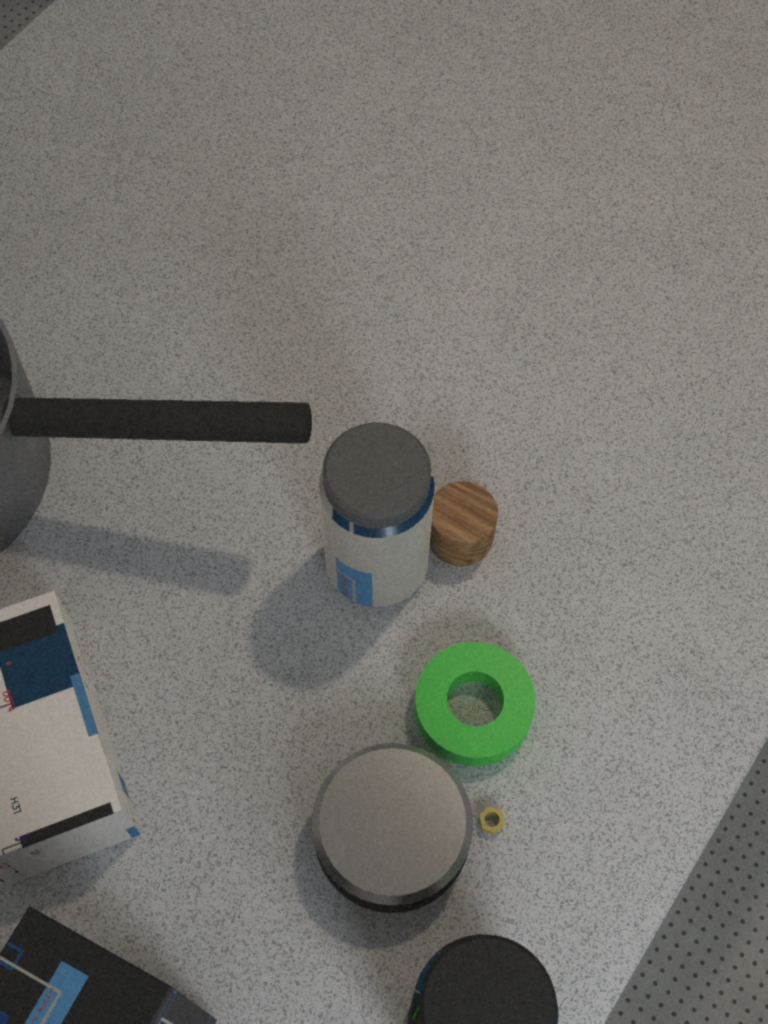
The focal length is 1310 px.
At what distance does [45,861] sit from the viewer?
69.2cm

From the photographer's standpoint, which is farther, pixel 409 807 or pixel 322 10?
pixel 322 10

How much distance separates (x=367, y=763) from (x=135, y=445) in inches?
10.23

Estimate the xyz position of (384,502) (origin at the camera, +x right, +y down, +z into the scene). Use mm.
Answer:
(0, -5, 668)

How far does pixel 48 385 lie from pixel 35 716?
0.811 ft

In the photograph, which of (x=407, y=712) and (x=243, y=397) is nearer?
(x=407, y=712)

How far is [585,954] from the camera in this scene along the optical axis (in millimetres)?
691

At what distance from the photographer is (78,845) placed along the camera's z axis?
68.9 cm

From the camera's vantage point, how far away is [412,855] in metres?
0.679

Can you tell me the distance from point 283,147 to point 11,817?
0.503 meters

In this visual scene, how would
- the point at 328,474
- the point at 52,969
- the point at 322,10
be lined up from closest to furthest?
the point at 52,969
the point at 328,474
the point at 322,10

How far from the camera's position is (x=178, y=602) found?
0.776 meters

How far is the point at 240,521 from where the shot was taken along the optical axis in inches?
31.47

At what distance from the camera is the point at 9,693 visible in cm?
68.8

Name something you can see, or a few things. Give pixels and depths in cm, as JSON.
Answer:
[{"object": "can", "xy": [392, 827], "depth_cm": 68.5}]

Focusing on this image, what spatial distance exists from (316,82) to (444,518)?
377mm

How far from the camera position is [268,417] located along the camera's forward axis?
69.1 centimetres

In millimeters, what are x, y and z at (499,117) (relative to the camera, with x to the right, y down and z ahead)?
(83, -282, 938)
